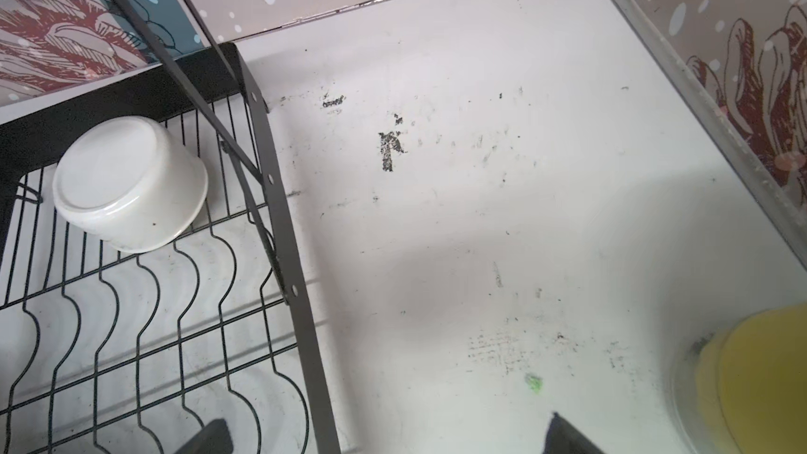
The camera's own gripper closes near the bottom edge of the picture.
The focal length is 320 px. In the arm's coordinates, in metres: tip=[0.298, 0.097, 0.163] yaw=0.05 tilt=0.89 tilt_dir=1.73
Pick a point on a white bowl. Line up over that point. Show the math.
White bowl: at (130, 181)
Spot straight below the gripper: (411, 415)
Error right in the picture ≈ -0.211 m
Error up in the picture ≈ 0.158 m
Picture right, in the arm's axes = (cos(yaw), sin(yaw)) = (cos(0.05), sin(0.05)) = (0.999, 0.050)
Picture up, in the arm's axes = (-sin(yaw), cos(yaw)) = (-0.050, 0.999)
Move = error right × picture right + error up × picture up = -0.211 × (0.999, 0.050) + 0.158 × (-0.050, 0.999) = (-0.219, 0.147) m
Target = tip + move = (0.298, 0.097) + (-0.219, 0.147) = (0.079, 0.244) m
Length of the move = √((-0.219)² + 0.147²) = 0.264 m
Lined up to begin with (within 0.02 m)? 0.264 ≥ 0.02, so no
